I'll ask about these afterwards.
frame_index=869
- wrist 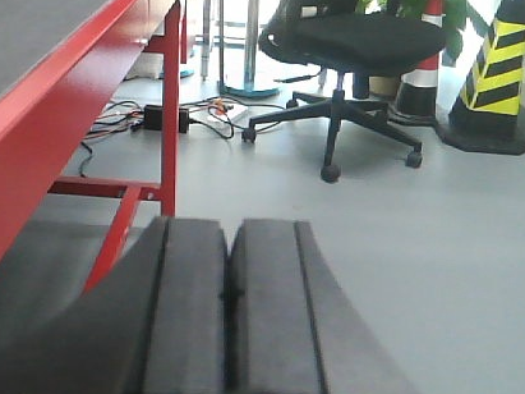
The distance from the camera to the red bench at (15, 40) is 0.7 m.
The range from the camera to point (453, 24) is 2.6 m.
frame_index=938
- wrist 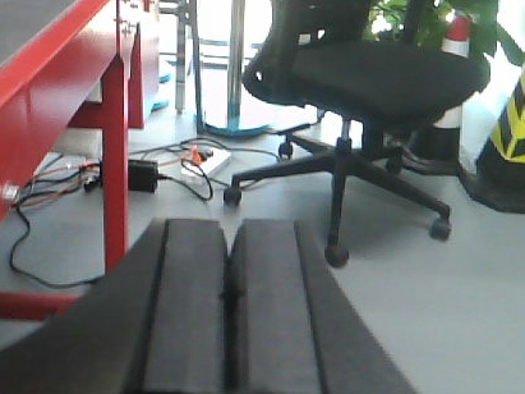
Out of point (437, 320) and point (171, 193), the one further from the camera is point (171, 193).
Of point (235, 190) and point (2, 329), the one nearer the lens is point (2, 329).
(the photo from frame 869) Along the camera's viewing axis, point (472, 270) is 1.7 m out.
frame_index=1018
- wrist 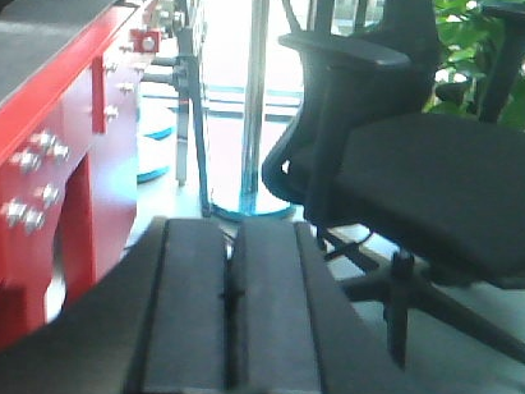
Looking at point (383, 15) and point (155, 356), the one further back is point (383, 15).
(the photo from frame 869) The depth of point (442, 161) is 2.3 m.
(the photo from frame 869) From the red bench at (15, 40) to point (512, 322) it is 1.3 m.
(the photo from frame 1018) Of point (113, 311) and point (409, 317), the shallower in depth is point (113, 311).
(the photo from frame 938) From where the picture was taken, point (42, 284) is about 1.5 m away.
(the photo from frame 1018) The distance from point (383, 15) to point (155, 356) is 1.4 m.
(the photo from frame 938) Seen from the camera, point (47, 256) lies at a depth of 1.6 m.
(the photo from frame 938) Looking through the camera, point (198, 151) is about 2.0 m away.
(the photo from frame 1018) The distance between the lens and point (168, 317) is 0.1 m.
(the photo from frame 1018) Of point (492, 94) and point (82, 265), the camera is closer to point (82, 265).
